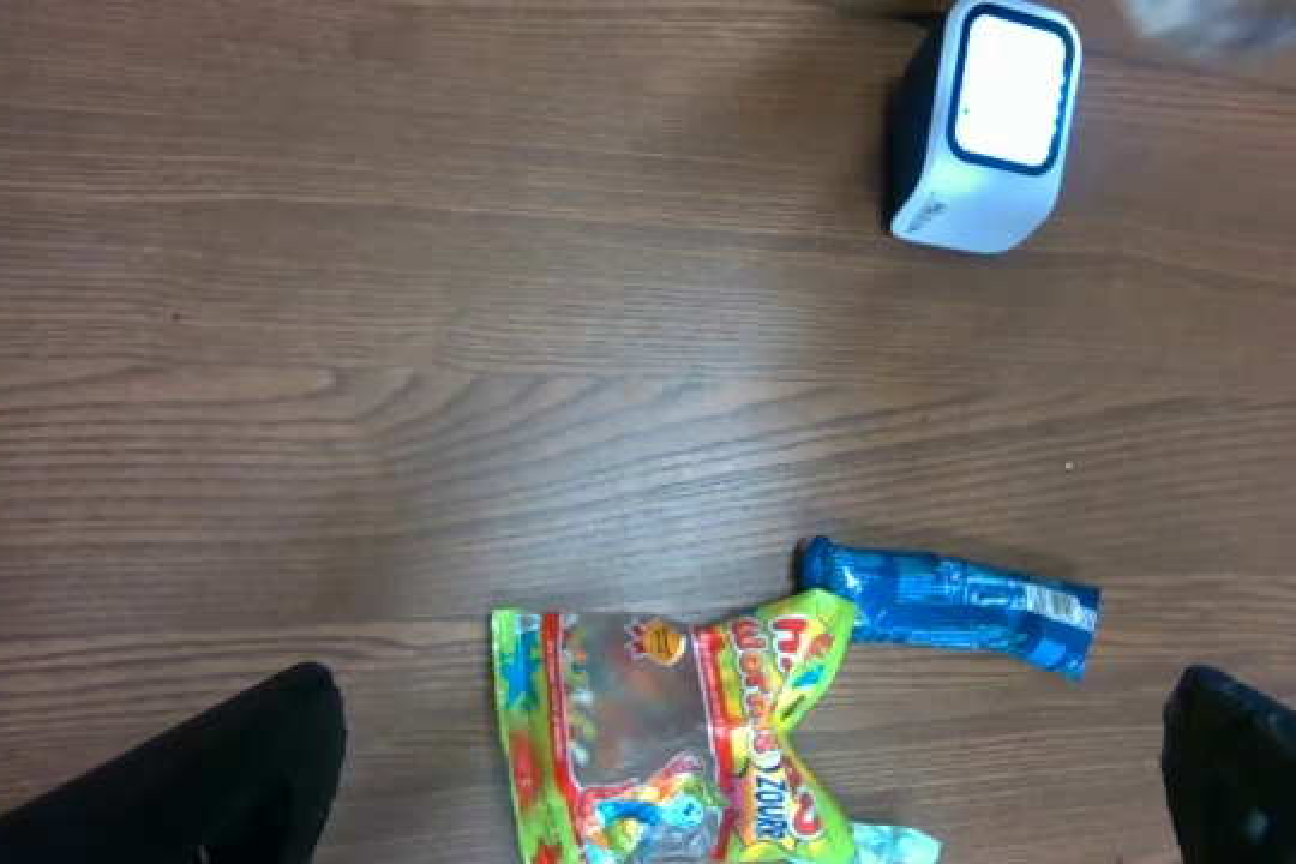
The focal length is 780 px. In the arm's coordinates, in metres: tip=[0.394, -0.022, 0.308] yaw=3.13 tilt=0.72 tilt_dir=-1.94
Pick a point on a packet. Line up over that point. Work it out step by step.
Packet: at (651, 704)
Going straight down, the gripper lands at: (555, 623)
Offset right in the picture ≈ 0.044 m
Offset up in the picture ≈ -0.035 m
Picture right, in the arm's axes = (cos(yaw), sin(yaw)) = (cos(3.13), sin(3.13)) = (-1.000, 0.012)
Picture up, in the arm's axes = (-sin(yaw), cos(yaw)) = (-0.012, -1.000)
Move = offset right * picture right + offset up * picture up = 0.044 * (-1.000, 0.012) + (-0.035) * (-0.012, -1.000) = (-0.044, 0.036) m
Goal = tip + move = (0.394, -0.022) + (-0.044, 0.036) = (0.350, 0.014) m
Distance to move = sqrt((-0.044)^2 + 0.036^2) = 0.057 m
Lined up to begin with (within 0.02 m)? 0.057 >= 0.02, so no
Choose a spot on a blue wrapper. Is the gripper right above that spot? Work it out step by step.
Blue wrapper: at (939, 601)
Going straight down, the gripper lands at: (555, 623)
Offset right in the picture ≈ 0.200 m
Offset up in the picture ≈ 0.012 m
Picture right, in the arm's axes = (cos(yaw), sin(yaw)) = (cos(3.13), sin(3.13)) = (-1.000, 0.012)
Picture up, in the arm's axes = (-sin(yaw), cos(yaw)) = (-0.012, -1.000)
Move = offset right * picture right + offset up * picture up = 0.200 * (-1.000, 0.012) + 0.012 * (-0.012, -1.000) = (-0.200, -0.010) m
Goal = tip + move = (0.394, -0.022) + (-0.200, -0.010) = (0.194, -0.032) m
Distance to move = sqrt((-0.200)^2 + (-0.010)^2) = 0.200 m
Lined up (within 0.02 m)? 0.200 >= 0.02, so no
